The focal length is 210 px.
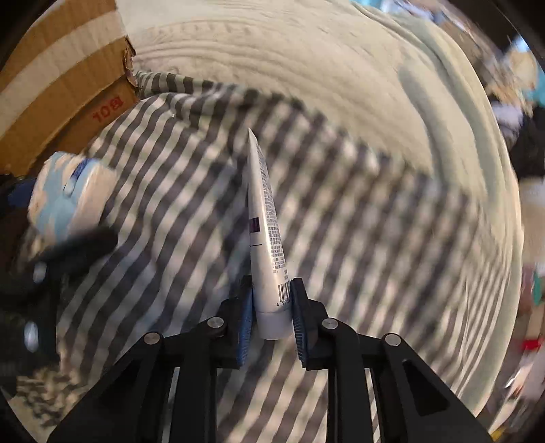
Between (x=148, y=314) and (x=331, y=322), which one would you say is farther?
(x=148, y=314)

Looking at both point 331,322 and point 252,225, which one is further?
point 252,225

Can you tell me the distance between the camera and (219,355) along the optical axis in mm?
57

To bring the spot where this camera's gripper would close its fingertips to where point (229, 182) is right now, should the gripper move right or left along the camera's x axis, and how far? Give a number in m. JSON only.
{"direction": "left", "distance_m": 0.027}

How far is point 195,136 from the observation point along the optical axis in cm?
13.6

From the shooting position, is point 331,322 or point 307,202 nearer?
point 331,322

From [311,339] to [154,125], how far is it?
0.172m

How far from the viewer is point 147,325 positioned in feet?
0.344

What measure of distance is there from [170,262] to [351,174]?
5.19 inches

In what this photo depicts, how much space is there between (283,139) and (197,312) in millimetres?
124

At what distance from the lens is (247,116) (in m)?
0.135

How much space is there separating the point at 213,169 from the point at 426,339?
8.12 inches

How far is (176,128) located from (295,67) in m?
0.117

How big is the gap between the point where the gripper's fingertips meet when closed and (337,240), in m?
0.050

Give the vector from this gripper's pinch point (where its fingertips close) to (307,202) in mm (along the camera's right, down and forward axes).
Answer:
(23, -52, 2)

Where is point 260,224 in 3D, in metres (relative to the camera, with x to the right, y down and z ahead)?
(-0.005, -0.001, 0.101)

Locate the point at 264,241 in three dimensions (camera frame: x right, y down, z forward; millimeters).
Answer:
(-3, 7, 98)

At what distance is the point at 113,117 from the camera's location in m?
0.118

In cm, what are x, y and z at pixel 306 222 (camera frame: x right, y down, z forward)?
(2.2, -0.3, 12.9)

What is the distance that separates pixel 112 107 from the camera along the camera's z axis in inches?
4.36

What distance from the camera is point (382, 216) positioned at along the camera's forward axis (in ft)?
0.431

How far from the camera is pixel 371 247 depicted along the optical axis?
0.427 feet

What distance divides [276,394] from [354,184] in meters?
0.150

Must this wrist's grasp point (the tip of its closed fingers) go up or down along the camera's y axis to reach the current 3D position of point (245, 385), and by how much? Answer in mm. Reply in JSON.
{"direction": "down", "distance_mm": 62}

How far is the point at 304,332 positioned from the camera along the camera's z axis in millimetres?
69
